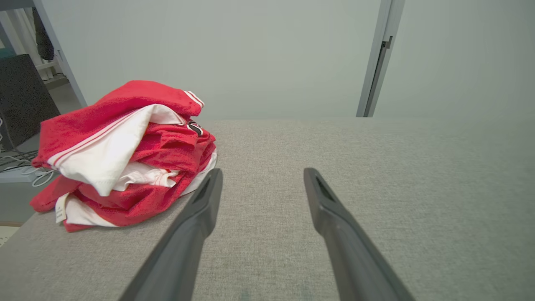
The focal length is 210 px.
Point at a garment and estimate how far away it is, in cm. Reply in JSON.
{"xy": [131, 133], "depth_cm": 20.4}
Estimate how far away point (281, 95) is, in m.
0.684
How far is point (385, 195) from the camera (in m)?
0.233
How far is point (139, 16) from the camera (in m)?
0.550
